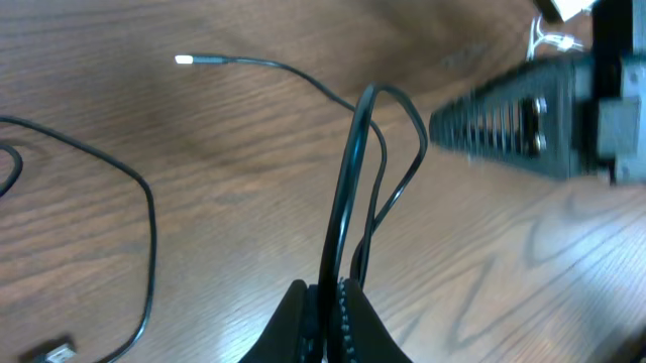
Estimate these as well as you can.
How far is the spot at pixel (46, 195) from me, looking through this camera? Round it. 25 cm or so.
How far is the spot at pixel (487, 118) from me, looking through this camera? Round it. 20 cm or so.
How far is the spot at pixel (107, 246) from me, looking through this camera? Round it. 25 cm or so.
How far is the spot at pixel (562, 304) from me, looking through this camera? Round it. 38 cm or so.
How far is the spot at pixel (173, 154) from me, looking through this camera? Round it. 28 cm or so.
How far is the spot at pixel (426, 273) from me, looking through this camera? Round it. 34 cm or so.
